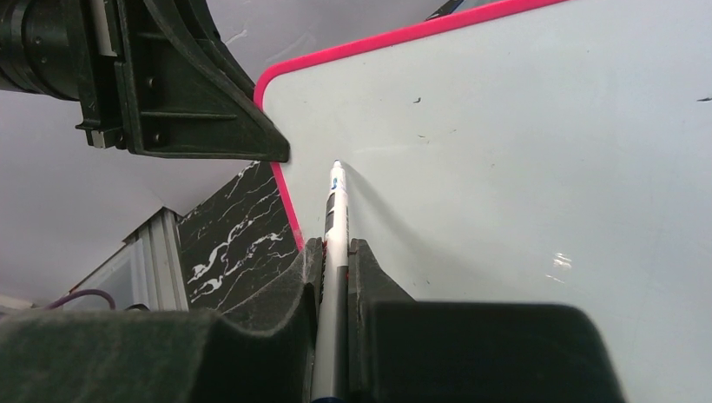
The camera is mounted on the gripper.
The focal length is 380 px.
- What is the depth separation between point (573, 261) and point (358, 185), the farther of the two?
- about 3.5 centimetres
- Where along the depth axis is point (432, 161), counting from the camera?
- about 18.0 centimetres
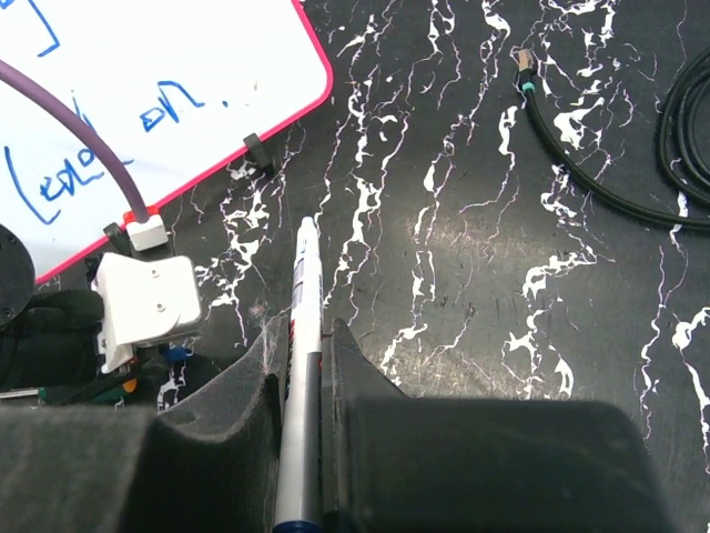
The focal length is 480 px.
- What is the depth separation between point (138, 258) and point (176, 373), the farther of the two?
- about 14.0 centimetres
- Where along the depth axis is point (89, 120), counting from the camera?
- about 38.7 centimetres
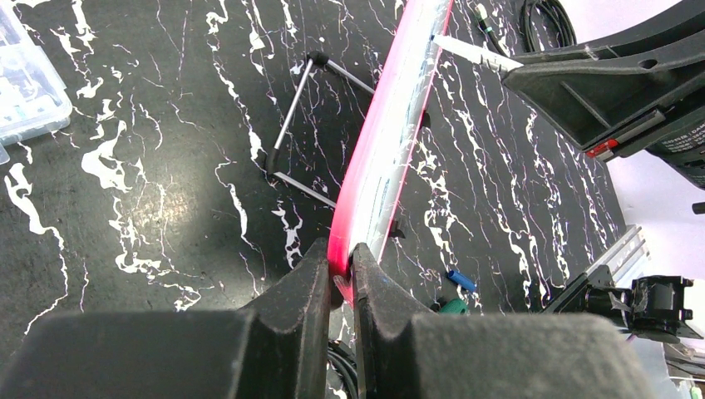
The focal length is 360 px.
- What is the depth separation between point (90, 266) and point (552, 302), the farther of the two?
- about 30.2 centimetres
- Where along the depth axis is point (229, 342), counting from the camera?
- about 3.2 centimetres
